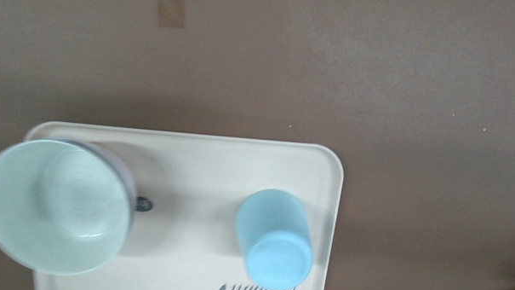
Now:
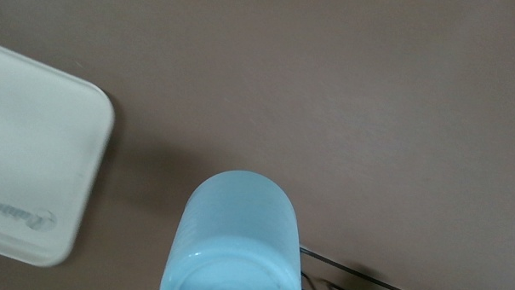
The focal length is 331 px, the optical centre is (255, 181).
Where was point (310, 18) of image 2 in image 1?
out of view
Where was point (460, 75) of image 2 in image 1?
out of view
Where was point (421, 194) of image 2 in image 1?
out of view
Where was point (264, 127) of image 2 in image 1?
[498, 131]
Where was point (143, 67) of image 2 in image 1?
[359, 107]
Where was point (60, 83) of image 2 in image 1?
[276, 151]
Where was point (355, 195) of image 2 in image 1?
out of view
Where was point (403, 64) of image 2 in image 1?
out of view
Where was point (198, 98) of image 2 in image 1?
[424, 122]
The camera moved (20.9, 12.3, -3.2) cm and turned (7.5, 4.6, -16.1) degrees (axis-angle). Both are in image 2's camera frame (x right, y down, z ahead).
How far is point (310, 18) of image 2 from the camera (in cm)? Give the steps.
Match in image 1: out of view, so can't triangulate
Estimated depth ≈ 36.5 cm
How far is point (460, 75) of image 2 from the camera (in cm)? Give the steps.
Match in image 1: out of view, so can't triangulate
Estimated depth ≈ 38.8 cm
